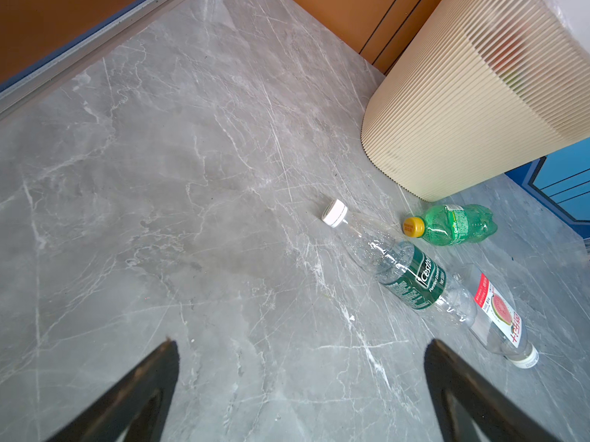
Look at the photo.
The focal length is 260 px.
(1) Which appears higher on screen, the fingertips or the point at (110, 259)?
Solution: the point at (110, 259)
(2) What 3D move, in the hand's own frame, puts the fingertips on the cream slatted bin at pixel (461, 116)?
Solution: right: 0.197 m, up: 0.043 m, forward: 0.264 m
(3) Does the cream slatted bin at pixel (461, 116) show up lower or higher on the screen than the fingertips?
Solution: higher
